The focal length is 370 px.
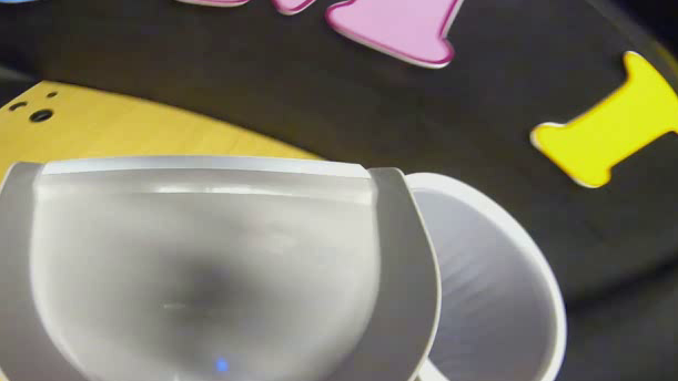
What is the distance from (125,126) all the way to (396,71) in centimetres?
48.1

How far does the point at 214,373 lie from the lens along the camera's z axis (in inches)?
5.03

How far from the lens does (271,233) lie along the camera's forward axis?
16.8cm

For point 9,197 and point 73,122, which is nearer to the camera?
point 9,197

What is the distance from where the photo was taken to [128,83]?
610 mm

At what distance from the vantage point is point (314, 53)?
1.605ft

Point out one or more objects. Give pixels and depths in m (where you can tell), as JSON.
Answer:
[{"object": "white bin", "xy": [488, 318]}, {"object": "dustpan", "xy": [212, 318], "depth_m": 0.142}]

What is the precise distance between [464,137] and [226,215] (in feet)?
1.512

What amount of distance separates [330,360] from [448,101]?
0.454 m

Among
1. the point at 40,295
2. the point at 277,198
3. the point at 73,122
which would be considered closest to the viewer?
the point at 40,295

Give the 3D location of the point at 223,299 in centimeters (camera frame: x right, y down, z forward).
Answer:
(-5.2, 5.7, 14.9)

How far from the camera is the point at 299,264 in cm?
16.7

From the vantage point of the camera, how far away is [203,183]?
16.3 centimetres

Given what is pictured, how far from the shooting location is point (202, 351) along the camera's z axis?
13.2 cm

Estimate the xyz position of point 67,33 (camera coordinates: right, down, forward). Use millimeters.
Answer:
(-467, -410, 498)

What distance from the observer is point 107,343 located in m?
0.114

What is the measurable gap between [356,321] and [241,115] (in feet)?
1.824

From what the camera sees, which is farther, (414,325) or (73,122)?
(73,122)
